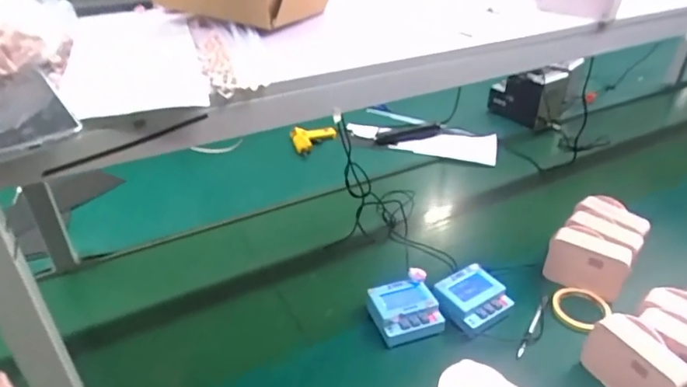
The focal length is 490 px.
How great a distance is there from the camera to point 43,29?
542 mm

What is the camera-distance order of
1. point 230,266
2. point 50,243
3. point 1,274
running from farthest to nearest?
point 230,266 → point 50,243 → point 1,274

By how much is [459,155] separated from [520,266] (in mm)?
486

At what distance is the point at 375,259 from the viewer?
102.5 centimetres

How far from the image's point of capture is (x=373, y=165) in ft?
4.206

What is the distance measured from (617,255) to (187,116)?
739mm

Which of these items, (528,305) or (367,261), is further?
(367,261)

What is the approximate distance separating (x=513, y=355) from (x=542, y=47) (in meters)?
0.479

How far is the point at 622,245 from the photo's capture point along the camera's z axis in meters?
0.848

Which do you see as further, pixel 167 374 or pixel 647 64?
pixel 647 64

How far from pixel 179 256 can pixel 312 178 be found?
630 mm

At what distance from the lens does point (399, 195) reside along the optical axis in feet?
3.995

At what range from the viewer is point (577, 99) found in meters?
1.579

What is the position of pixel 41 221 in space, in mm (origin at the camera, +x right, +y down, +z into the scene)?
(-547, 50, 882)

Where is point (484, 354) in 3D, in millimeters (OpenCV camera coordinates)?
(226, 259, 782)

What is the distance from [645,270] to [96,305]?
1176 mm

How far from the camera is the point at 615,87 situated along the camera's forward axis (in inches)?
60.08

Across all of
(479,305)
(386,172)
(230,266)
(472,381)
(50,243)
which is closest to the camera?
(472,381)

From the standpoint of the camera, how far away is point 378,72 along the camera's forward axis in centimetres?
58.4

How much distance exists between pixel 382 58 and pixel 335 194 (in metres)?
0.538

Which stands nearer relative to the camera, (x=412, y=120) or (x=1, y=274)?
(x=1, y=274)

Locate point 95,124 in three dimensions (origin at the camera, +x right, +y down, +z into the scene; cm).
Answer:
(-23.9, -6.6, 46.9)

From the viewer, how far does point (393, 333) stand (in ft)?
2.538
